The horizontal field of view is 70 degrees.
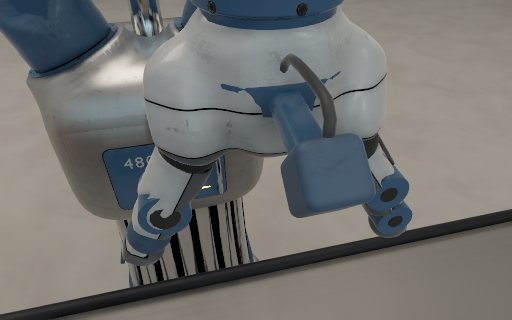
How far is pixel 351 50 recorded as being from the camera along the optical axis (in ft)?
0.475

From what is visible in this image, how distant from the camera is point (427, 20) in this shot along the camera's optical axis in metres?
4.019

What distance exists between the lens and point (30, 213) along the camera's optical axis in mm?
1775

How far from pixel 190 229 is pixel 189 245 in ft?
0.109

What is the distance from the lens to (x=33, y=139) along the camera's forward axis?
228.9 centimetres

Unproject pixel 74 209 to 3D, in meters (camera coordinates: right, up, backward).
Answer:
(-0.895, -0.244, -1.791)

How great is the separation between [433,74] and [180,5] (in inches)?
128.07

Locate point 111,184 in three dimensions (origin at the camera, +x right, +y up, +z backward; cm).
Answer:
(-23.1, -3.9, -58.1)

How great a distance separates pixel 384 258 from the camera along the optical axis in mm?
508

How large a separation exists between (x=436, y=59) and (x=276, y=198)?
2258mm

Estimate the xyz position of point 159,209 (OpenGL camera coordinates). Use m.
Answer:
(-0.046, -0.024, -0.174)

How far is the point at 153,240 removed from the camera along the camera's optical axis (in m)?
0.191

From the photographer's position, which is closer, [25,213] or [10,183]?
[25,213]

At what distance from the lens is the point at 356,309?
17.66 inches

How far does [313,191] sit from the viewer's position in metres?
0.085

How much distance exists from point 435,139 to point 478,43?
187.9cm

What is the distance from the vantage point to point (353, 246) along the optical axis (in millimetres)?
526

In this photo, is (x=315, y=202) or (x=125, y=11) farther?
(x=125, y=11)

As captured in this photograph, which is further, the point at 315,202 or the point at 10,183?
the point at 10,183

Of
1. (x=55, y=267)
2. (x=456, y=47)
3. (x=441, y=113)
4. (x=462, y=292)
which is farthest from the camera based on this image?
(x=456, y=47)

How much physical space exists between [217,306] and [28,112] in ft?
8.759

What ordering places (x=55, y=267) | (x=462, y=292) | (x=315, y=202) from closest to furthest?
(x=315, y=202)
(x=462, y=292)
(x=55, y=267)

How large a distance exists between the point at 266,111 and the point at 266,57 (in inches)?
0.77
